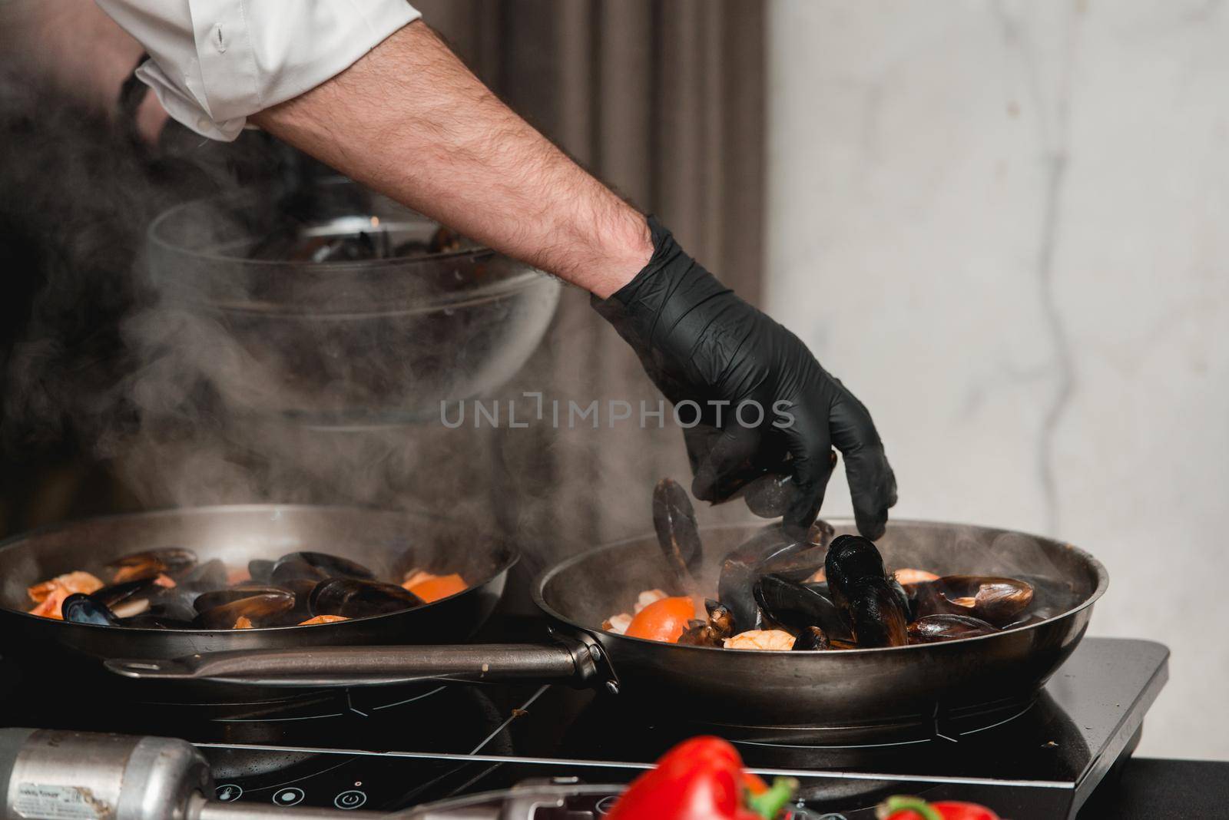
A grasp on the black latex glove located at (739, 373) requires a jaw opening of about 8.2 centimetres.
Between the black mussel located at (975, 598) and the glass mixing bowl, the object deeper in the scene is the glass mixing bowl.
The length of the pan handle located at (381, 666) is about 21.6 centimetres.
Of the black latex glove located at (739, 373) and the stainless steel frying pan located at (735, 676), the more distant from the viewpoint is the black latex glove.
